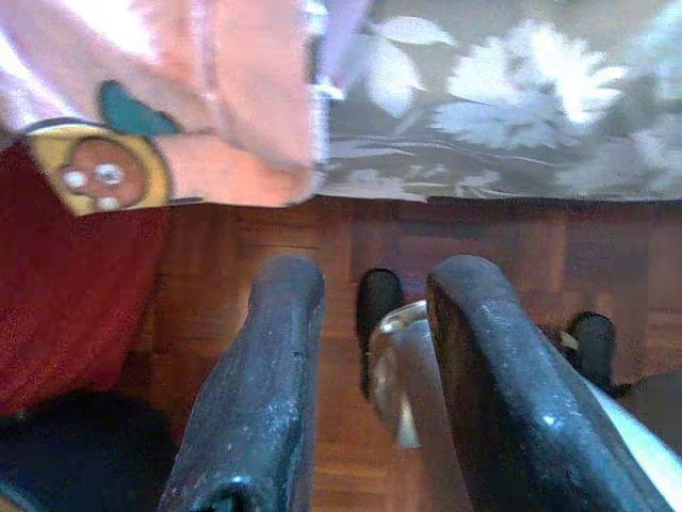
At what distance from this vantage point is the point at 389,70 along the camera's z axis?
0.848 feet

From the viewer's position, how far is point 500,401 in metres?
0.06

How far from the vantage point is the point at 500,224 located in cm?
64.1

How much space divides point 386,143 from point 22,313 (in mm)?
402

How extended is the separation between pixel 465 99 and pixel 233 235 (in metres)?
0.46

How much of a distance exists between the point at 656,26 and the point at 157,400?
725 millimetres

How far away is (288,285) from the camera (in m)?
0.08

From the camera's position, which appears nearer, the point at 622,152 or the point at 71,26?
the point at 71,26

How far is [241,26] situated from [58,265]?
390 mm

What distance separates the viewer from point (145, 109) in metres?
0.26

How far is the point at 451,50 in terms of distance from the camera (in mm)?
251

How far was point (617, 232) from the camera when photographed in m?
0.64

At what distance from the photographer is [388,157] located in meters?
0.35

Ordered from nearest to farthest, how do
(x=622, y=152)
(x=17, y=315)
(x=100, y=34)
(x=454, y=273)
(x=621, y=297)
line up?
(x=454, y=273) < (x=100, y=34) < (x=622, y=152) < (x=17, y=315) < (x=621, y=297)

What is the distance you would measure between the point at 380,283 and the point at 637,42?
1.413 feet

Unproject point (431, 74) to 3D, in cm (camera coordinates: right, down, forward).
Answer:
(5.4, -11.3, 26.1)

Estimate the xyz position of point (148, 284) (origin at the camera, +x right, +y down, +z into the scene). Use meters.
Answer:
(-0.294, 0.039, 0.651)

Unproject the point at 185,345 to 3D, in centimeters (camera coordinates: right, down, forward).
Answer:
(-24.2, 13.4, 66.5)

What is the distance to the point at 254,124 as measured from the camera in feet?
0.71

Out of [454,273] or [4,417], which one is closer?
[454,273]

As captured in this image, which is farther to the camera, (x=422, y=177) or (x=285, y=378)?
(x=422, y=177)

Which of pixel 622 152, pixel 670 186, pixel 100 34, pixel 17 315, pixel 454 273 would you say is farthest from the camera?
pixel 17 315

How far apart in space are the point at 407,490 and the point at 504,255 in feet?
1.27
